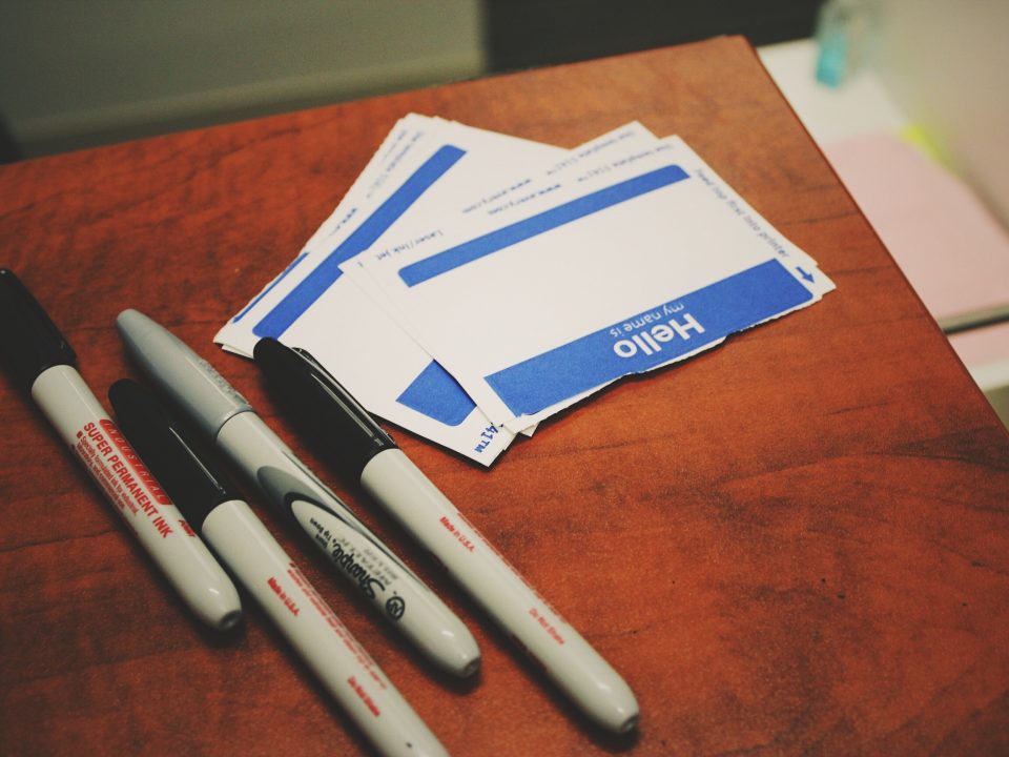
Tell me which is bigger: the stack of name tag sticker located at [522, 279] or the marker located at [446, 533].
the stack of name tag sticker
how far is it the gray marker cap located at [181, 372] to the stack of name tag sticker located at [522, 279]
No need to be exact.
4 in
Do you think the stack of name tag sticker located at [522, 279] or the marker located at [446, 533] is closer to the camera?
the marker
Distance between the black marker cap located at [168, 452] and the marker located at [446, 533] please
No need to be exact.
3 in
